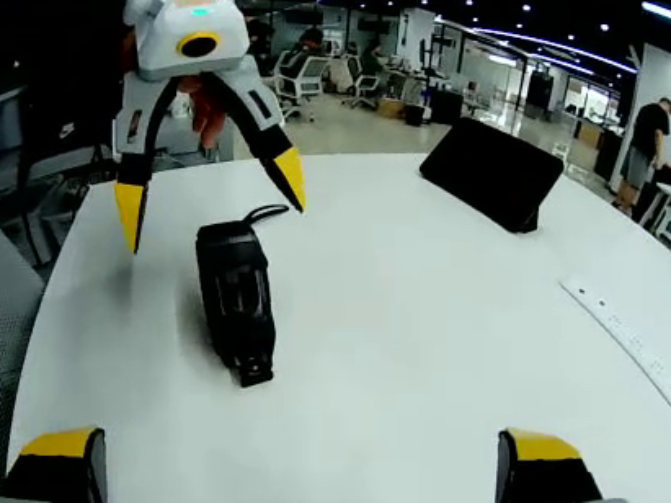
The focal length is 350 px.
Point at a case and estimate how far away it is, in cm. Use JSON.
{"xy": [239, 296], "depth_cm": 22.6}
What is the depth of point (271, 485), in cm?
17.5
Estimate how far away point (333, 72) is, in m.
4.377
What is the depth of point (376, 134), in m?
3.415
